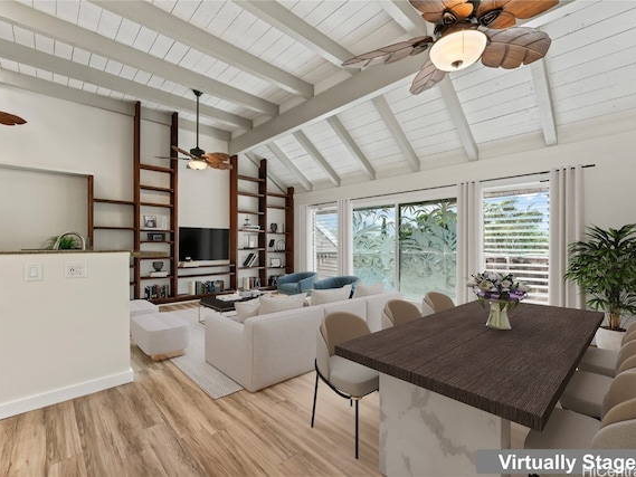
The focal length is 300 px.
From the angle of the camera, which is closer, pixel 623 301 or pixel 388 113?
pixel 623 301

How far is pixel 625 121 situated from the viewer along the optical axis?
141 inches

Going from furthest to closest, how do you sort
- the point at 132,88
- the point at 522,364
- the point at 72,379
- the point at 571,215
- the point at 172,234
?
the point at 172,234 > the point at 132,88 > the point at 571,215 > the point at 72,379 > the point at 522,364

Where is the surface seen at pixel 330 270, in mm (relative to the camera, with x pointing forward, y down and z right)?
(7529, 802, 309)

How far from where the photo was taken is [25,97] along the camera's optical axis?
4762mm

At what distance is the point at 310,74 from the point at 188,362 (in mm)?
4074

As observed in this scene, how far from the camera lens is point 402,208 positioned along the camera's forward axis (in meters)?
6.00

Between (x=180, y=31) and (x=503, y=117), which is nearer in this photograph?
(x=180, y=31)

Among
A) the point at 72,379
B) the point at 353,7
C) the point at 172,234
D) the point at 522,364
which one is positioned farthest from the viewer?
the point at 172,234

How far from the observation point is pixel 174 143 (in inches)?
239

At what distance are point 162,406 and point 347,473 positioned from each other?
5.02 ft

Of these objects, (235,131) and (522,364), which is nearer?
(522,364)

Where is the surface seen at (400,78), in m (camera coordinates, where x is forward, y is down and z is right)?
(3.53, -1.86, 0.96)

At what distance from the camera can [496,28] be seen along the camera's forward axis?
1.82 metres

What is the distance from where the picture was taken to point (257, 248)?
765cm

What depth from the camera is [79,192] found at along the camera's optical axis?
207 inches

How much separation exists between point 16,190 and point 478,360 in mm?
6481

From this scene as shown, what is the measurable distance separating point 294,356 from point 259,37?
3575 mm

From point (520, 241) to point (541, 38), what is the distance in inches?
132

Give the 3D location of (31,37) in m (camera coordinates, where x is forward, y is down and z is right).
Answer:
(3.65, -2.43, -3.45)

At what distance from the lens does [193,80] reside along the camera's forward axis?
4303 millimetres

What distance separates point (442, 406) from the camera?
1.42 m

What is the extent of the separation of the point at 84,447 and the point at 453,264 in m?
5.07
